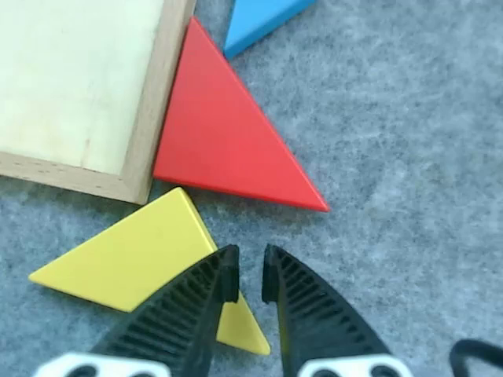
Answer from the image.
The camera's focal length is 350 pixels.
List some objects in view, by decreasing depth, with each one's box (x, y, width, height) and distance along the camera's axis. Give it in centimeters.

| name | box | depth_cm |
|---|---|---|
| wooden tray | [0, 0, 196, 203] | 14.8 |
| blue triangle block | [224, 0, 92, 59] | 14.0 |
| red triangle block | [154, 17, 175, 194] | 13.3 |
| yellow triangle block | [29, 188, 241, 166] | 12.9 |

